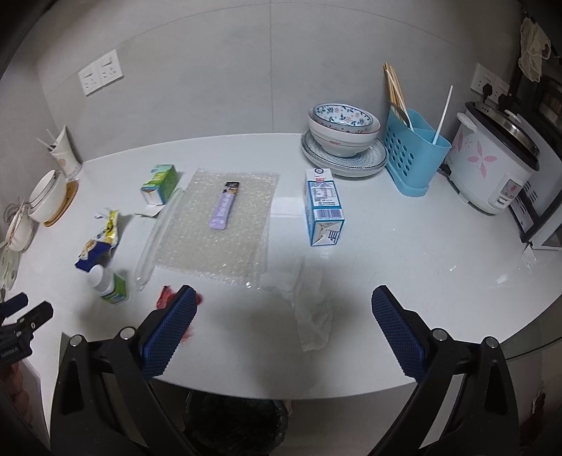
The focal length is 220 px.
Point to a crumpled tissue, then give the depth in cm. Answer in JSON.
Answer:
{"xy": [311, 312], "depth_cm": 26.7}

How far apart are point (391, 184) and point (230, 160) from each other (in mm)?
350

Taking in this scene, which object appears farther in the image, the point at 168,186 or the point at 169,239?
the point at 168,186

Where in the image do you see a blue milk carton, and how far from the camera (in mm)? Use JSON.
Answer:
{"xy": [323, 207], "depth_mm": 288}

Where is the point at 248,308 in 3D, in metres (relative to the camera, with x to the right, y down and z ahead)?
(-0.050, 0.106, 0.271)

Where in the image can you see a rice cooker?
[492,158]

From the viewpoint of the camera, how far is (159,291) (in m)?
0.278

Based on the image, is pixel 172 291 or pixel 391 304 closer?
pixel 391 304

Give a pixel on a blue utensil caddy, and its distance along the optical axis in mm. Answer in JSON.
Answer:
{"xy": [413, 151], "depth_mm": 333}

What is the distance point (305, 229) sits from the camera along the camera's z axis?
34.5 centimetres

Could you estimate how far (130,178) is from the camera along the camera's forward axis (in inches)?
17.12

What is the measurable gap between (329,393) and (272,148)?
477mm

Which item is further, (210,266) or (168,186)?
(168,186)

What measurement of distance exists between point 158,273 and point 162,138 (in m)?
0.413

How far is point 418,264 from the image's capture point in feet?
1.006

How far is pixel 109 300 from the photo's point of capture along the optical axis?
24.1cm

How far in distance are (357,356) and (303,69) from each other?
0.525 metres

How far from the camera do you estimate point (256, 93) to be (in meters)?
0.420

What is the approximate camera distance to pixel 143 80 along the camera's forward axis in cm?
34.9

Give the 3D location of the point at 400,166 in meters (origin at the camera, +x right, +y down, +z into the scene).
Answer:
(0.233, -0.127, 0.386)

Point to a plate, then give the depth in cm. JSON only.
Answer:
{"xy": [372, 158], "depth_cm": 43.3}

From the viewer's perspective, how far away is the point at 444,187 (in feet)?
1.381
